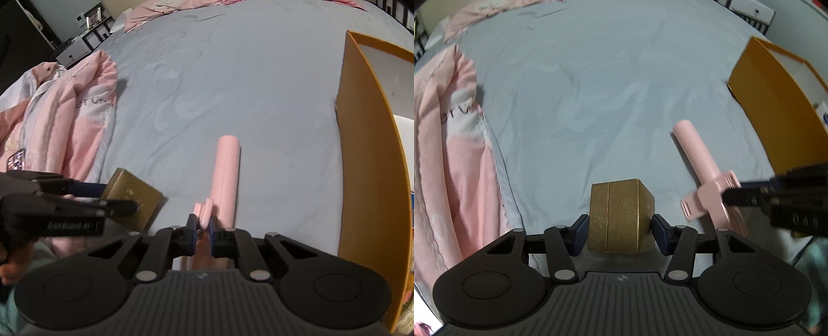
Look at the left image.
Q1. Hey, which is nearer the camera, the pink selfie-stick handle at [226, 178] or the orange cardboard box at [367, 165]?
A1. the orange cardboard box

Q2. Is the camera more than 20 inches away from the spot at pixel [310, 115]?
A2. no

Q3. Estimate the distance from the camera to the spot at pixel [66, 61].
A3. 43 inches

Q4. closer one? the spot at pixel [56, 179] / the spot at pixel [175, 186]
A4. the spot at pixel [56, 179]

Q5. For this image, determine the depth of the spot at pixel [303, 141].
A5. 8 inches

